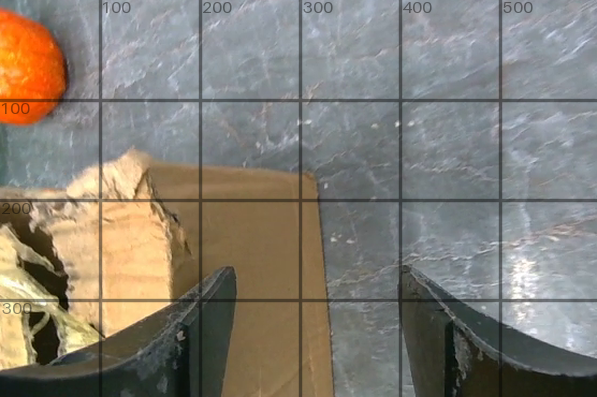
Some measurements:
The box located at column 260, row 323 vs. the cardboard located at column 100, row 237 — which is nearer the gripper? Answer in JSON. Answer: {"estimate": "box"}
